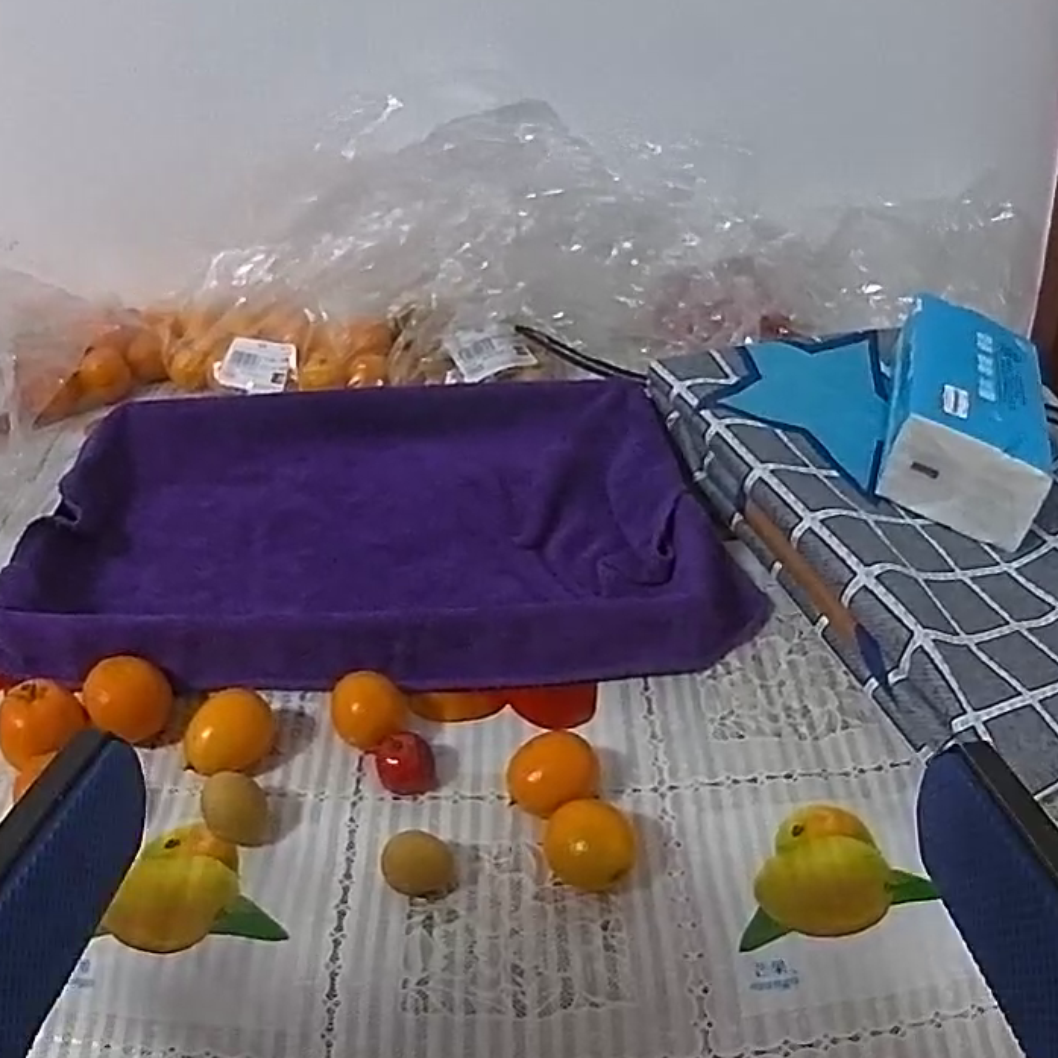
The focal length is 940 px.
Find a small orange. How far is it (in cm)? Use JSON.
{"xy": [557, 770], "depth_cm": 33.9}
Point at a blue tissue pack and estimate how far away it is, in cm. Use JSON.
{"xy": [963, 427], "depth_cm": 43.3}
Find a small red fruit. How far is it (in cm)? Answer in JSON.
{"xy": [406, 762], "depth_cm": 35.1}
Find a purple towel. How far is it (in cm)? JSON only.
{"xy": [474, 536], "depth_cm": 48.9}
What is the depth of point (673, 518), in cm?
45.1
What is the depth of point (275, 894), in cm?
31.3
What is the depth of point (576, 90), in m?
0.638
